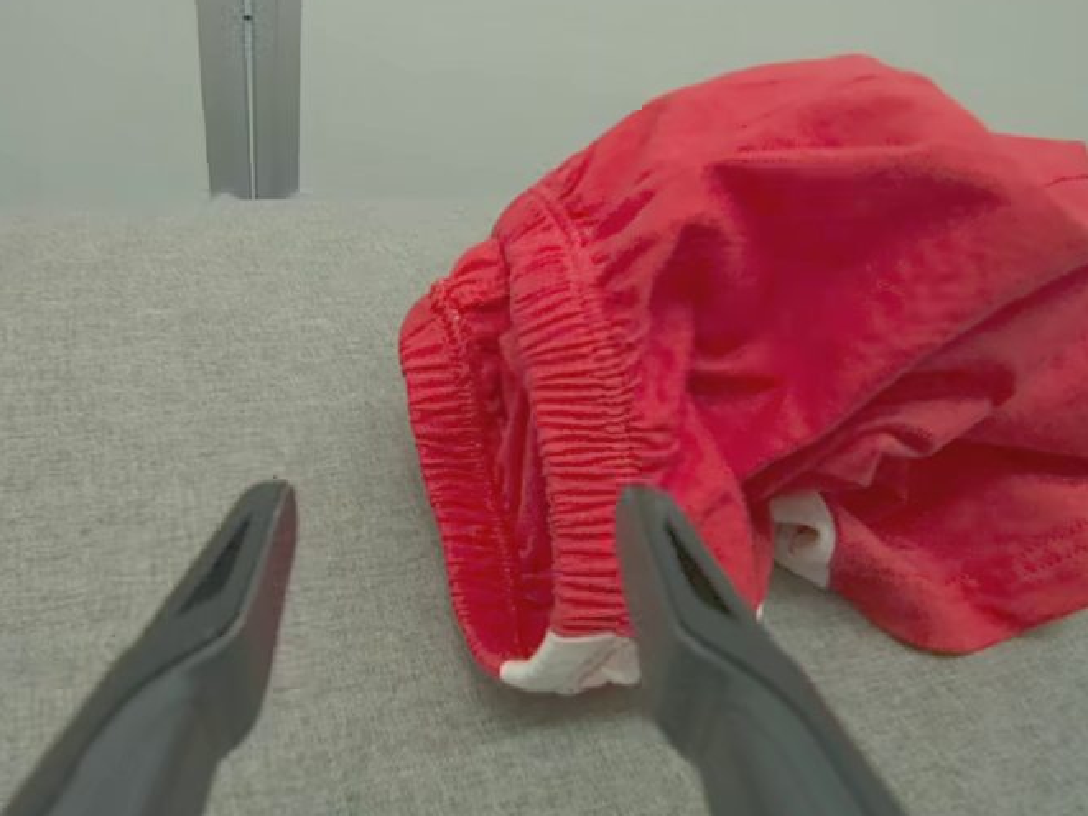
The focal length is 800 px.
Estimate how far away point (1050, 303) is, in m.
0.16
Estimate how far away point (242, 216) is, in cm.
35.0
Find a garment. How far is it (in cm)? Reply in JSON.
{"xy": [794, 344], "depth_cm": 15.0}
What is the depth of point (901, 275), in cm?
13.9
